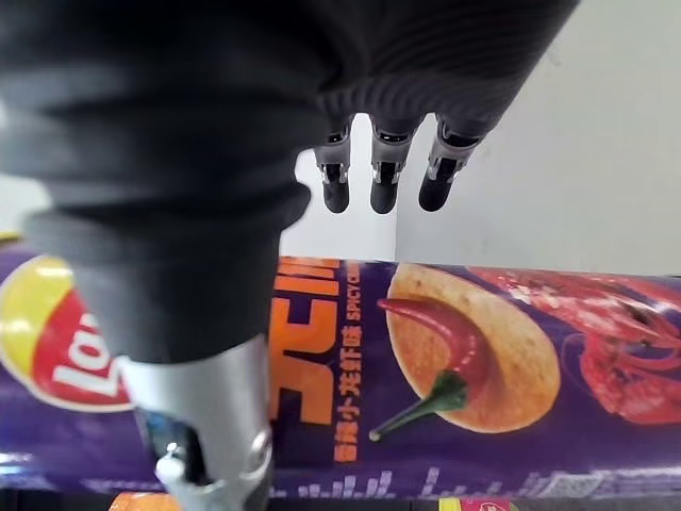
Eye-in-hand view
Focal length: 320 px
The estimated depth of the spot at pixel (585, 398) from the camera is 9 centimetres.
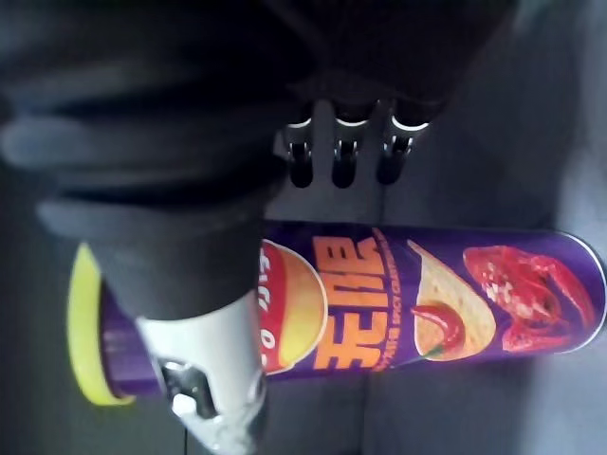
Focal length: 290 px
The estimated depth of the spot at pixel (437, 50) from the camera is 6 centimetres.
